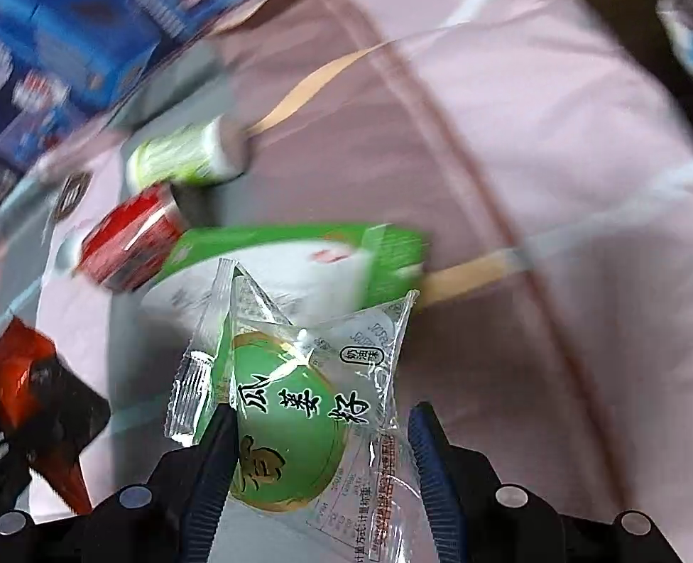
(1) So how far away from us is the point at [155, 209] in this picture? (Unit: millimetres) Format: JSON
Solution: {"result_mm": 275}
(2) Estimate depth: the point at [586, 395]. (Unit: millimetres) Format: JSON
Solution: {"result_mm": 173}
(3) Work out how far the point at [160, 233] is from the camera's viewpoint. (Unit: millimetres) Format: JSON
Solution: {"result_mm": 280}
